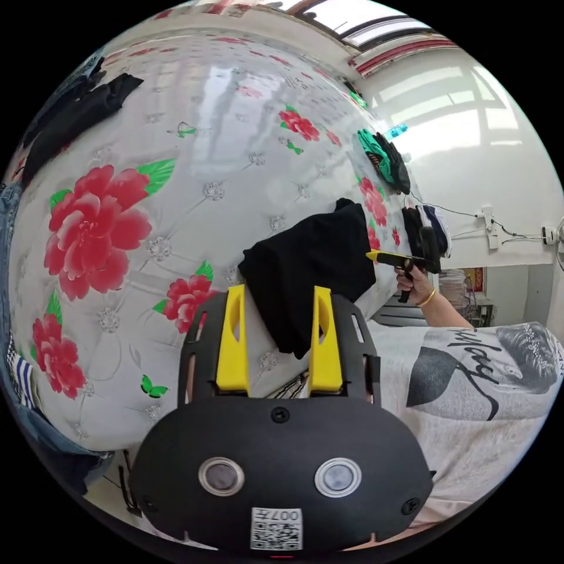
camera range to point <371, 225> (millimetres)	503
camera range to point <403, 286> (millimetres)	330
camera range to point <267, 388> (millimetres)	269
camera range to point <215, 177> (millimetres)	229
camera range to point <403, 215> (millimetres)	764
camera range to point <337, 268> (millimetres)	325
